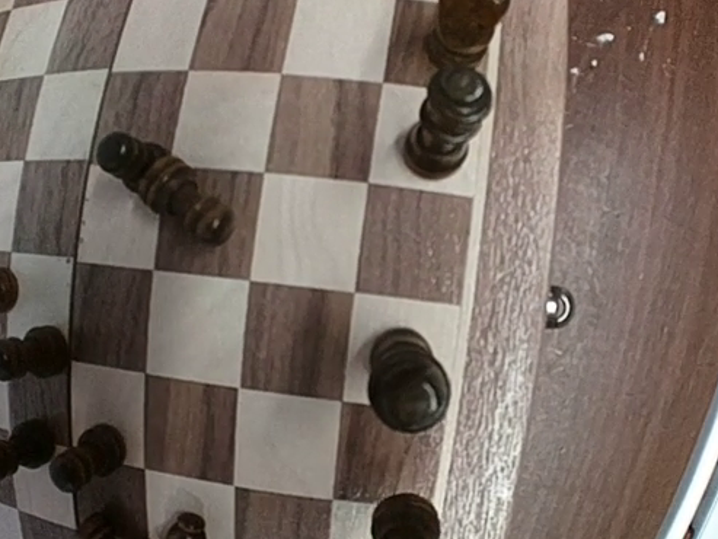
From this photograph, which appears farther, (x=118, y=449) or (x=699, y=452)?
(x=699, y=452)

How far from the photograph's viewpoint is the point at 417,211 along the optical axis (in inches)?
5.29

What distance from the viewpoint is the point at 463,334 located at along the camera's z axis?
133mm

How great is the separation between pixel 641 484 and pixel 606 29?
178mm

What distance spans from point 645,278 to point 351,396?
0.369 ft

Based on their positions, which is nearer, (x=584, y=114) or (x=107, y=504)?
(x=107, y=504)

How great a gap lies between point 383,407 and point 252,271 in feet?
0.218

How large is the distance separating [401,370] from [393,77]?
0.089 m

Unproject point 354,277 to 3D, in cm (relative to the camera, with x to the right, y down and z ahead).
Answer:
(-0.1, 0.2, 13.4)

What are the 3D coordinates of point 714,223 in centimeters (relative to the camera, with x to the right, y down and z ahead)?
(13.7, -2.1, 15.5)

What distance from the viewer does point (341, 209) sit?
0.135 metres

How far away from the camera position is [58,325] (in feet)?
0.447

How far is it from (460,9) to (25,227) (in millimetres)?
146

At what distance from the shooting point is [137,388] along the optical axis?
0.135 m

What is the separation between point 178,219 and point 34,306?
0.195 ft

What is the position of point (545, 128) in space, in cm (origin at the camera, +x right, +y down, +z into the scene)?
(5.4, -4.2, 13.4)

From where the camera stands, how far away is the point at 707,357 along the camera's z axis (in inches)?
6.06

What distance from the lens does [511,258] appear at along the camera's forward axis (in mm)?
133

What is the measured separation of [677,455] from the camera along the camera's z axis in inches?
6.03

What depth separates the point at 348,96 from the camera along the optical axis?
0.446ft
